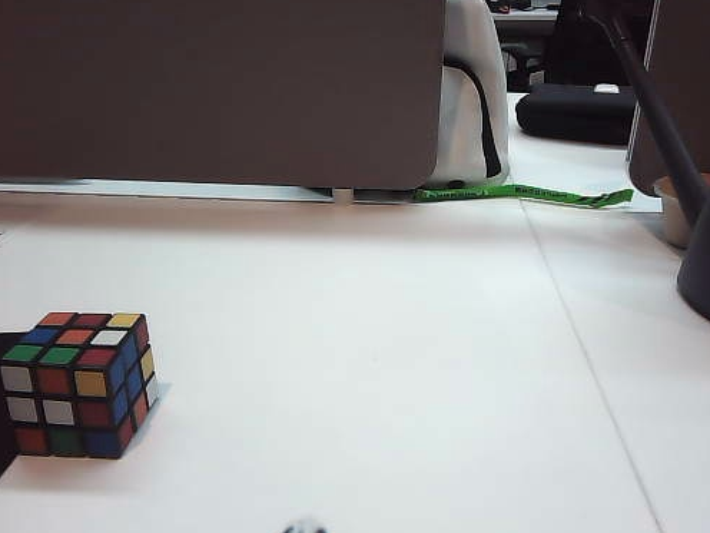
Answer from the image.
The distance between the lens and the cube at pixel (79, 386) is 336 mm.
The depth of the spot at (644, 277) is 565 mm.
The range from the camera to the spot at (537, 27) is 3479 mm.
Measured from the camera, the farther of the spot at (275, 381) and the spot at (120, 505) is the spot at (275, 381).
The spot at (255, 295) sits 527 mm from the camera.
The spot at (431, 449) is at a depth of 361 mm.
The spot at (510, 227) lies at roughly 670 mm from the camera.
